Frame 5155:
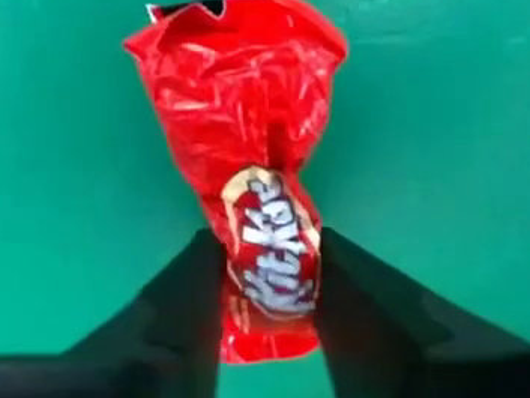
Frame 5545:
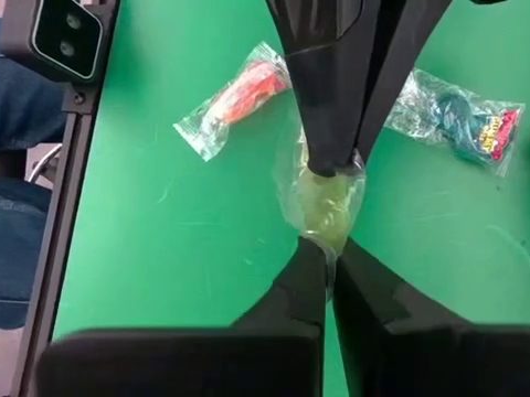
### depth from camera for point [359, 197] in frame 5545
From the lens, point [359, 197] in frame 5545 is about 3.9 inches away.

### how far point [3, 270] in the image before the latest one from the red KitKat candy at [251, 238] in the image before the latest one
distance from point [3, 270] in the image before the latest one to the red KitKat candy at [251, 238] in the image before the latest one is roughly 2.8 inches

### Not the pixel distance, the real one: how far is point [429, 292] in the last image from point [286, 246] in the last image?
Taking depth into account, point [429, 292] in the last image and point [286, 246] in the last image are 3.2 inches apart.

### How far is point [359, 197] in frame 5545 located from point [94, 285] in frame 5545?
Measured point to point, point [359, 197] in frame 5545 and point [94, 285] in frame 5545 are 8.1 inches apart.

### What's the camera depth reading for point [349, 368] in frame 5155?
Along the camera's viewing axis, point [349, 368] in frame 5155 is 3.2 inches out.

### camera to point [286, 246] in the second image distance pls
Along the camera's viewing axis, point [286, 246] in the second image is 8.2 inches out.

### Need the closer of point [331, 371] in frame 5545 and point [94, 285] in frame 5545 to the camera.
Between point [331, 371] in frame 5545 and point [94, 285] in frame 5545, the lens is nearest to point [331, 371] in frame 5545.

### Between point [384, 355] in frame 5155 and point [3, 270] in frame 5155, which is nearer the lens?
Between point [384, 355] in frame 5155 and point [3, 270] in frame 5155, the nearer to the camera turns out to be point [384, 355] in frame 5155.

